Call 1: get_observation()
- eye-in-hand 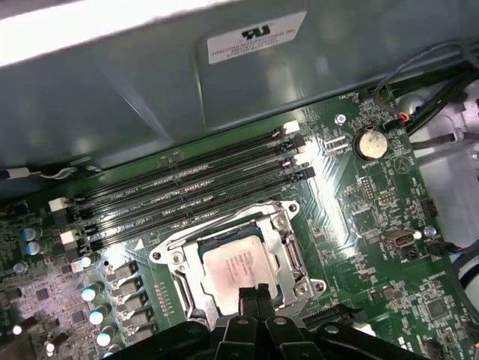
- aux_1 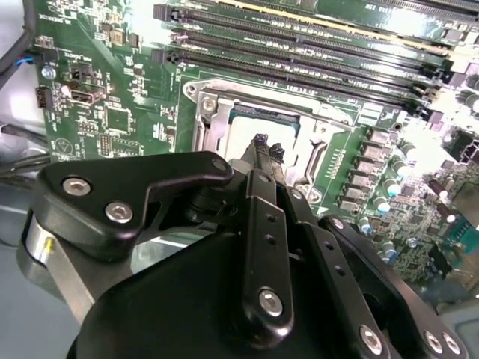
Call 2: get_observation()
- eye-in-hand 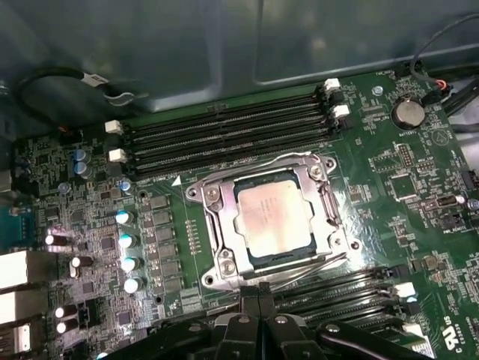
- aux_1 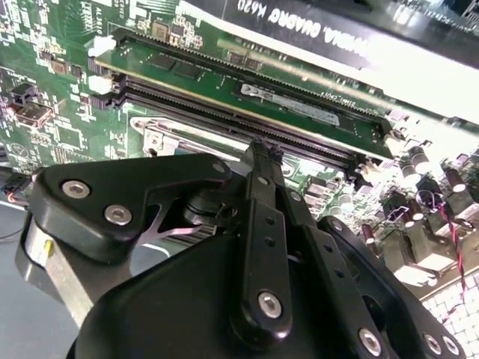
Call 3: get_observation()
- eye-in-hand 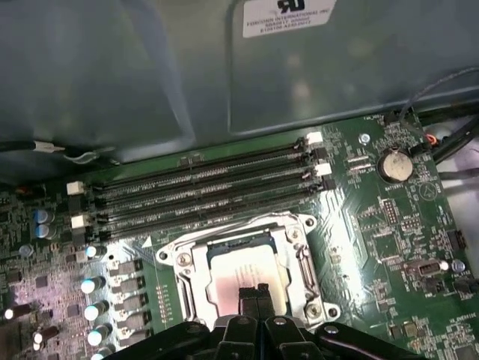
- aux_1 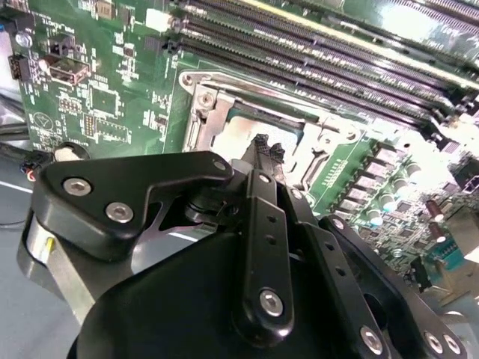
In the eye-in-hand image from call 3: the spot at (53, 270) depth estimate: 0.180 m
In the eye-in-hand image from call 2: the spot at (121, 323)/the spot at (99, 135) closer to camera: The spot at (121, 323)
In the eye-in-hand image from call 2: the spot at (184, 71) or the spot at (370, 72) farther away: The spot at (370, 72)
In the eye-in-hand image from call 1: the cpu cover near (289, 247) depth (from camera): 0.193 m
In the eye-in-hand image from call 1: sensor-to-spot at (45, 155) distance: 0.141 m
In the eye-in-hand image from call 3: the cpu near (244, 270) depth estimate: 0.176 m
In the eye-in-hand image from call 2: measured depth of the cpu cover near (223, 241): 0.184 m
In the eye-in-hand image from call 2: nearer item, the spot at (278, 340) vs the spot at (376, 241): The spot at (278, 340)
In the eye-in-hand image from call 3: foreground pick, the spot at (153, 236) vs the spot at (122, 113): The spot at (122, 113)
